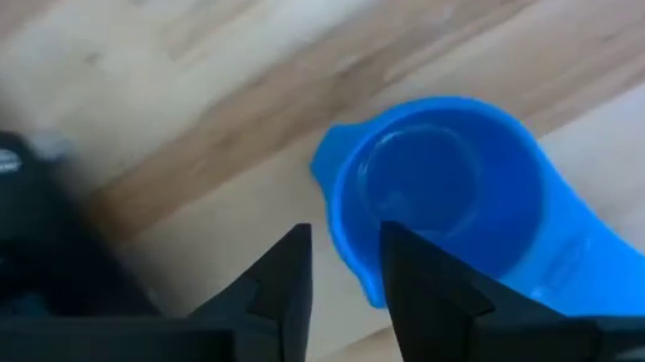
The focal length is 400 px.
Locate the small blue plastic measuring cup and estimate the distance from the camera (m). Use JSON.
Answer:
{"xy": [450, 211], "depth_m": 0.171}

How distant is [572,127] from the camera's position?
18.1 cm

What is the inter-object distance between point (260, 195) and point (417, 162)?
73mm

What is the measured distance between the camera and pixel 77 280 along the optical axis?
16.9 centimetres

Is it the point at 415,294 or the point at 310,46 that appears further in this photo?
the point at 310,46

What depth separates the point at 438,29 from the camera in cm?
16.3

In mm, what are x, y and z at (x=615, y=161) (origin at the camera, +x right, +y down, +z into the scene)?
(137, -9, 188)

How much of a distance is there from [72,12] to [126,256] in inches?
4.42

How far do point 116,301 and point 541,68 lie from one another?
0.214 m

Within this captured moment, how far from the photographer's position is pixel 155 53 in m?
0.161

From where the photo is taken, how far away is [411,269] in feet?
0.267

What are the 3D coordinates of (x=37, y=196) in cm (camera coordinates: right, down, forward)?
(-11.7, 0.7, 15.6)

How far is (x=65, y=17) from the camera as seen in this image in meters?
0.154

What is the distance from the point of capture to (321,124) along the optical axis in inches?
6.88

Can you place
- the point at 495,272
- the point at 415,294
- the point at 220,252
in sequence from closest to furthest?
the point at 415,294, the point at 495,272, the point at 220,252

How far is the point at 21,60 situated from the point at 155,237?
95 millimetres

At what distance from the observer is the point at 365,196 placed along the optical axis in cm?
17.0
